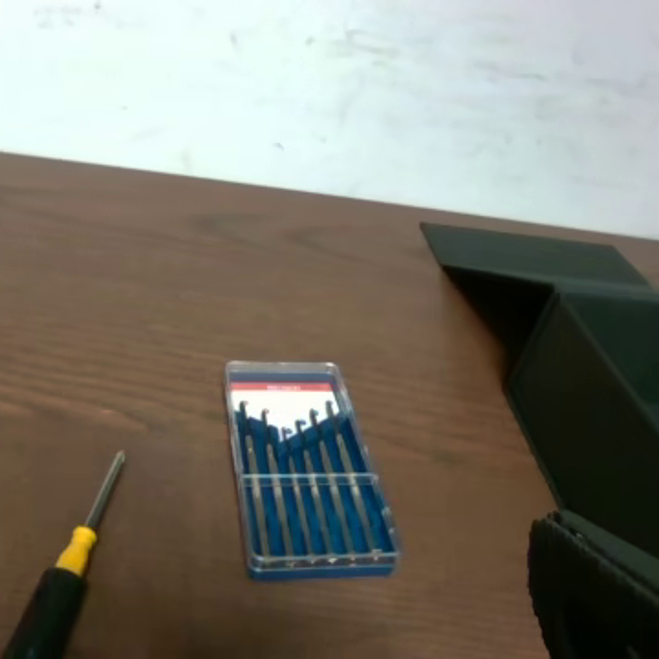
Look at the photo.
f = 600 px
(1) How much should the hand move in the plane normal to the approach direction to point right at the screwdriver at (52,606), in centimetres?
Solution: Left: 7.3 centimetres; down: 12.2 centimetres
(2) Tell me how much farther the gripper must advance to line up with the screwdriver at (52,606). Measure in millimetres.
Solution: 86 millimetres
